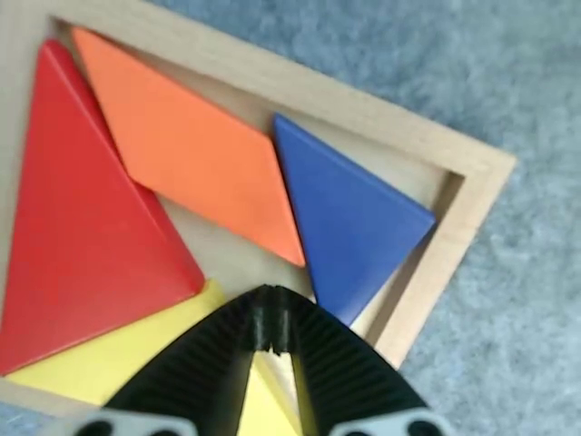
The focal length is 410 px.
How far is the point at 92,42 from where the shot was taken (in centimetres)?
9.0

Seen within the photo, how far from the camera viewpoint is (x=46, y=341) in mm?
115

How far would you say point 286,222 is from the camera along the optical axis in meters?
0.104

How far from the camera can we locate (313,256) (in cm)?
10.8

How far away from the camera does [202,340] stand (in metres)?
0.096

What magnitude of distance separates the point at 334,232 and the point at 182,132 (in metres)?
0.045

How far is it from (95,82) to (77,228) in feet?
0.119

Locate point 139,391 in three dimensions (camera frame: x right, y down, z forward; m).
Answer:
(-0.032, 0.034, 0.080)

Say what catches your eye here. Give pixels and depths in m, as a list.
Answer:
- square wooden tray (363, 117): 0.097 m
- blue triangle (349, 222): 0.105 m
- yellow triangle (101, 359): 0.118 m
- orange parallelogram (195, 177): 0.100 m
- red triangle (83, 236): 0.104 m

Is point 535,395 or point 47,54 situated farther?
point 535,395

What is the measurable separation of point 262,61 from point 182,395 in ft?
0.238

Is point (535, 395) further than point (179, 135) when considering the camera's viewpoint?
Yes

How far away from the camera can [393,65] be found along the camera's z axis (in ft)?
0.328

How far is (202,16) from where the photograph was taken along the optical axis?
0.315 feet

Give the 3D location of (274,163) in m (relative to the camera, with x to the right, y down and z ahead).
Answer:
(-0.007, -0.013, 0.099)

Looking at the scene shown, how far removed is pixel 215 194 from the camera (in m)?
0.102

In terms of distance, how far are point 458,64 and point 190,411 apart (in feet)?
0.319

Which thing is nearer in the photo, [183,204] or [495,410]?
[183,204]
